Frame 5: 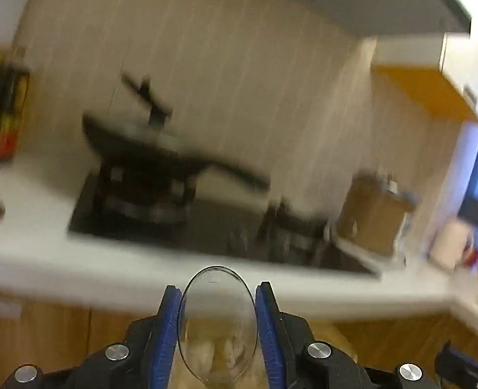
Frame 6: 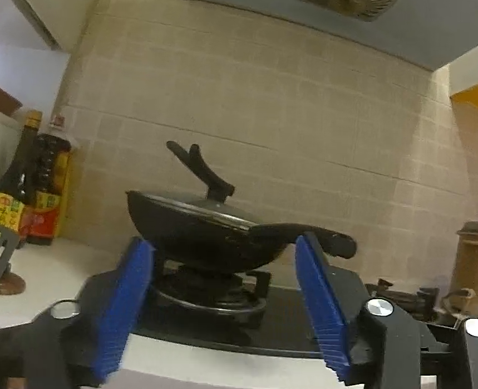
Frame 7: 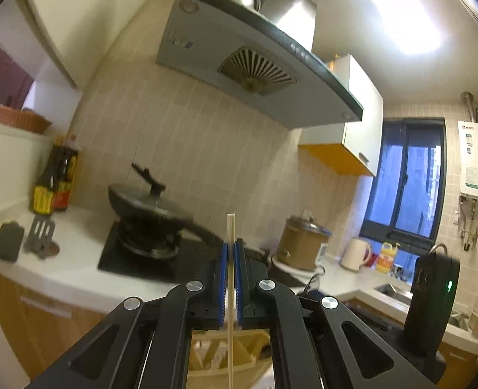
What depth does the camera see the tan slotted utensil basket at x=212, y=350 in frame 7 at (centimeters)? Close to 26.0 centimeters.
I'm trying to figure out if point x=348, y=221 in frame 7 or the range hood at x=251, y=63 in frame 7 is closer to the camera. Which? The range hood at x=251, y=63 in frame 7, I think.
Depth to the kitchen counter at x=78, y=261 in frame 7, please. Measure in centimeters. 33.7 centimeters from the camera.
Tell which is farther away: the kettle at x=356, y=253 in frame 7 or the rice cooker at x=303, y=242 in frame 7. The kettle is farther.
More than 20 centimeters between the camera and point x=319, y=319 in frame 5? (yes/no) yes
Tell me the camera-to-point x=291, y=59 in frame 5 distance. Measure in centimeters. 98.3 centimeters.
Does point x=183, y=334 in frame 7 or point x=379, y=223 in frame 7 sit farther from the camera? Point x=379, y=223 in frame 7.
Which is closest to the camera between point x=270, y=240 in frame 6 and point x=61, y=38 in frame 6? Point x=270, y=240 in frame 6 is nearer.
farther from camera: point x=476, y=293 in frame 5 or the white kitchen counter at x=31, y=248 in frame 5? Farther: point x=476, y=293 in frame 5
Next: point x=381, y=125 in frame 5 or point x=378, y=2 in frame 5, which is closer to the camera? Point x=378, y=2 in frame 5 sits closer.
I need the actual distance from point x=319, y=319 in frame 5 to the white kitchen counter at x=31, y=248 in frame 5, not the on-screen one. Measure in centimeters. approx 49.9 centimeters
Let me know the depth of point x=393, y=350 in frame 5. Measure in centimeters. Its depth is about 75.6 centimeters.
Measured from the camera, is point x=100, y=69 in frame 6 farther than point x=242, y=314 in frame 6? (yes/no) yes
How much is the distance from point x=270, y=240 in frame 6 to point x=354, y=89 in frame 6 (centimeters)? About 71.1 centimeters apart.
